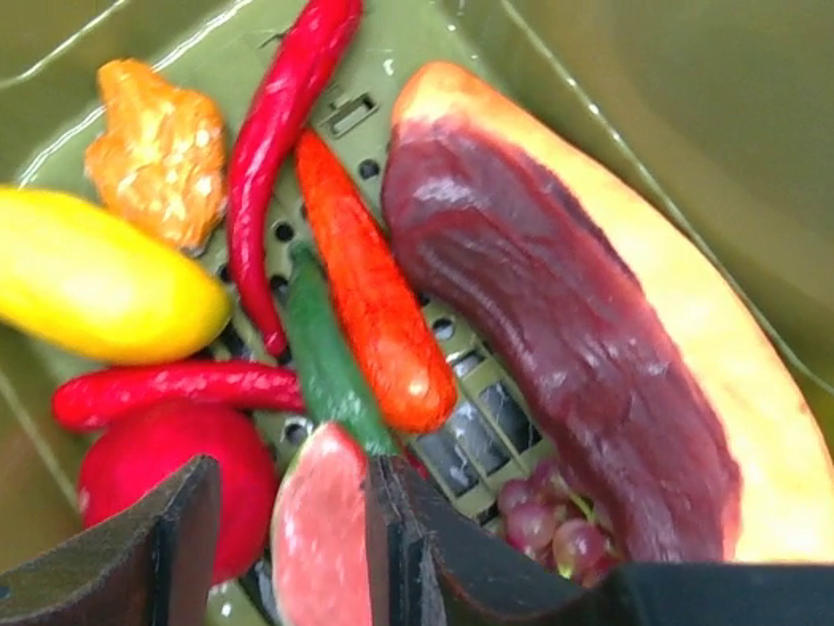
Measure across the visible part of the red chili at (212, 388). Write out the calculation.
Real size ≈ 10.2 cm
Edges: (54, 403), (298, 381)
Size in pixels = √((298 - 54)² + (403 - 381)²) = 245 px
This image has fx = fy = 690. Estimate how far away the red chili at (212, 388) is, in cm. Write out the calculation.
Depth = focal length × real size / size in pixels = 690 × 10.2 / 245 = 28.7 cm
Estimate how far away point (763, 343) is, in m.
0.23
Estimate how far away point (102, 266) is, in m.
0.26
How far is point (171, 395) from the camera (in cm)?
27.5
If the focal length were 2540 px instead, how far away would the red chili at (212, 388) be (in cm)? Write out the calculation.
Depth = focal length × real size / size in pixels = 2540 × 10.2 / 245 = 105.7 cm
